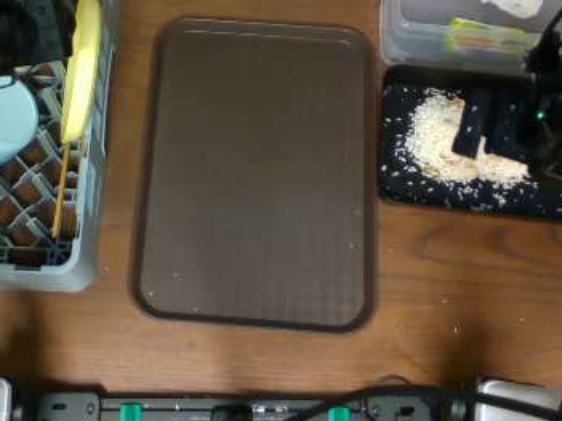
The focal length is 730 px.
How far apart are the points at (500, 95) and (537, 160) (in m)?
0.069
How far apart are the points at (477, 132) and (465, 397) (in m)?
0.257
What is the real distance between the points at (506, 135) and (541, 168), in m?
0.043
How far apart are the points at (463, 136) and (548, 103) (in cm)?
8.6
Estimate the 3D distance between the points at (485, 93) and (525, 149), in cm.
7.1
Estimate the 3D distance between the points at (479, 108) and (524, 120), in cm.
4.9
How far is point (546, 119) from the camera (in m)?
0.634
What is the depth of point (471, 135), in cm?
70.2
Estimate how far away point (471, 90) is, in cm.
70.8
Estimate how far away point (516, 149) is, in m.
0.673
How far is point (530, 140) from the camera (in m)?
0.652
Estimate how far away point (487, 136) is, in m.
0.675
